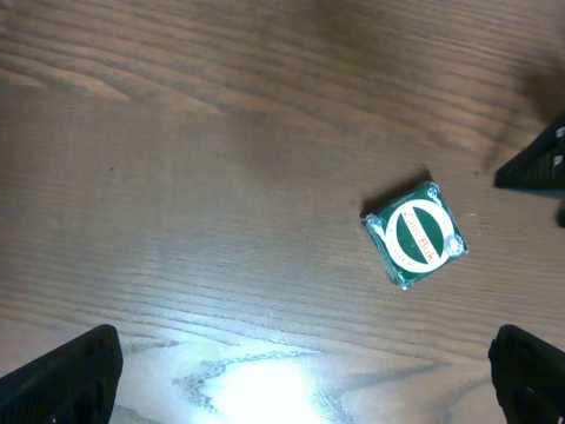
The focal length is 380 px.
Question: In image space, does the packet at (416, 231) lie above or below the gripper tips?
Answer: The packet at (416, 231) appears above the gripper tips in the image.

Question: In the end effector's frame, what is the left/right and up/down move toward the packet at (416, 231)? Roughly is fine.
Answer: It's 0.08 metres to the right and 0.07 metres down in the gripper's frame.

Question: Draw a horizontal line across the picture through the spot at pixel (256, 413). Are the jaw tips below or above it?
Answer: The jaw tips appear above the spot at pixel (256, 413) in the picture.

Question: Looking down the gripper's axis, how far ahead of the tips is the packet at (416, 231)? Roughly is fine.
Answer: 0.18 metres more.

